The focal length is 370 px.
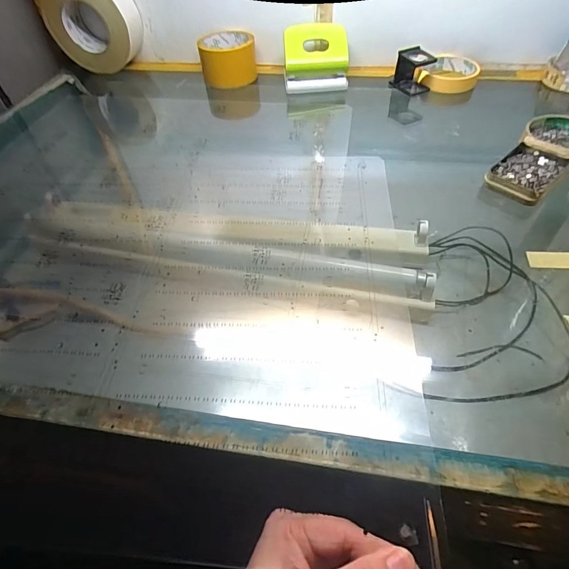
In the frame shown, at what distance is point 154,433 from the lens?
0.866ft

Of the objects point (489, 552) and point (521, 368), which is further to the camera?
point (489, 552)

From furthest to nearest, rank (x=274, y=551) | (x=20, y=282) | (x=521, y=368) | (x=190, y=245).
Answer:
(x=20, y=282) > (x=521, y=368) > (x=190, y=245) > (x=274, y=551)

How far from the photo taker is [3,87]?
85.8 cm

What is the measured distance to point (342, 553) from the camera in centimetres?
21.2

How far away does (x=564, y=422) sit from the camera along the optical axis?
0.41 meters

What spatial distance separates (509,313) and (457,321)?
7.5 cm

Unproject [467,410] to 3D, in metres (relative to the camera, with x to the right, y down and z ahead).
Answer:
(0.211, 0.146, 0.424)

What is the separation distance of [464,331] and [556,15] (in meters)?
0.54

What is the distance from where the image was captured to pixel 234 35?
637 mm

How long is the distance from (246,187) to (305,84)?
0.913ft

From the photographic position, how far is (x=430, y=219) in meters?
0.65

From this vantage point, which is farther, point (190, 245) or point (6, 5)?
point (6, 5)

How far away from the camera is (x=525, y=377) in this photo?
0.45 m

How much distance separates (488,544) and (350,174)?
886mm

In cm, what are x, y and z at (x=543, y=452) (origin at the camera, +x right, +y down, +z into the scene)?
(27.6, 17.9, 39.1)

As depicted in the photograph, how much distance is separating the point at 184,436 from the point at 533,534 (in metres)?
0.93

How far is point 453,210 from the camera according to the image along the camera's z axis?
0.65 m

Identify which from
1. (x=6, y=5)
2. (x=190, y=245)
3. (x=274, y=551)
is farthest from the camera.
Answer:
(x=6, y=5)

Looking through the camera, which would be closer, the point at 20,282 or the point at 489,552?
the point at 20,282

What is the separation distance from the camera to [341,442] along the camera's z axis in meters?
0.25

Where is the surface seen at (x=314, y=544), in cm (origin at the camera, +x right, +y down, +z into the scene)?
(1.7, 15.1, 21.4)

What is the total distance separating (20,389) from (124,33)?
0.60 meters
